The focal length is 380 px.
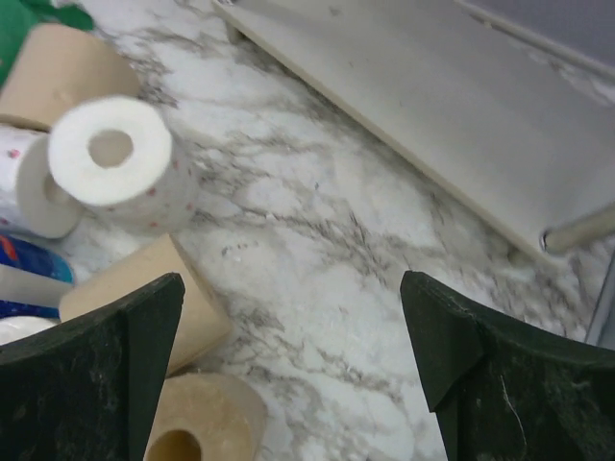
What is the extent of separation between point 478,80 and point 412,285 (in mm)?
379

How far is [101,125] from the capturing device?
1.120 feet

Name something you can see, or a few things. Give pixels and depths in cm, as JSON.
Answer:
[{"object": "white roll", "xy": [114, 164], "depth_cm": 34.9}, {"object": "shelf leg", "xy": [577, 231], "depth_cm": 33.8}]

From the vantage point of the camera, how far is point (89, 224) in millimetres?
434

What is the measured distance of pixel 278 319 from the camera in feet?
1.34

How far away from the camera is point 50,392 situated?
7.1cm

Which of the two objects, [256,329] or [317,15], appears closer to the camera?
[256,329]

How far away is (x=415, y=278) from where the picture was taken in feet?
0.44

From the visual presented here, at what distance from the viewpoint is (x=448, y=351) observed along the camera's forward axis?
0.10 metres

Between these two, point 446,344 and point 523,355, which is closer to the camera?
point 523,355

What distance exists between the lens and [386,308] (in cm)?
41.6

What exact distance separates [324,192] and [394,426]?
0.26 meters

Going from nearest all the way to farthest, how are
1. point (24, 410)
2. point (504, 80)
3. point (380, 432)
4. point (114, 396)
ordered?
1. point (24, 410)
2. point (114, 396)
3. point (380, 432)
4. point (504, 80)

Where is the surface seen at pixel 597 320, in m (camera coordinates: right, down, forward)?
(0.323, 0.099, 0.419)

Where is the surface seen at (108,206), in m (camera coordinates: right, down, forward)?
(-0.175, -0.022, 0.327)

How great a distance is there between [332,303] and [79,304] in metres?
0.24

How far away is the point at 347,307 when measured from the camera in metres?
0.41

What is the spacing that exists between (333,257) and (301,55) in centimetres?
23.4
